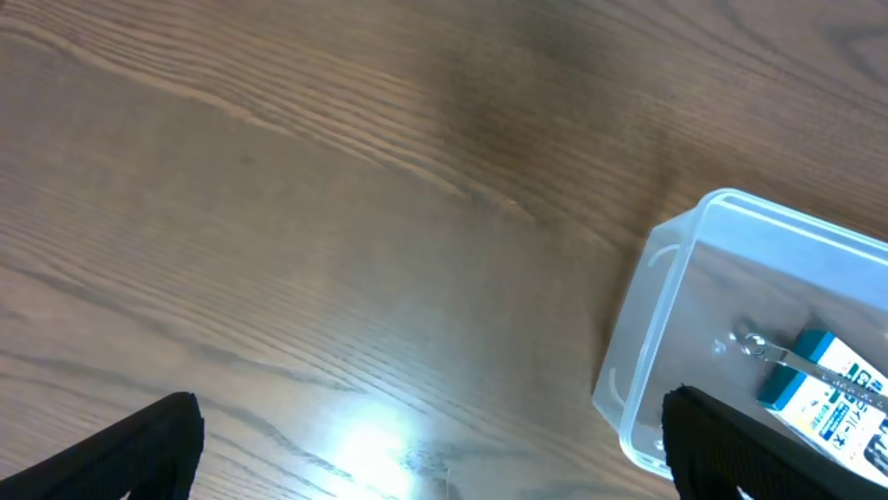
Prompt: lateral offset of the slim metal wrench at (756, 346) from the gripper fingers (cm)?
Response: right by 25.9 centimetres

Prompt: if the hand moves 16 centimetres straight ahead, does it still fall short of the slim metal wrench at (756, 346)
(Y/N)
Response: Y

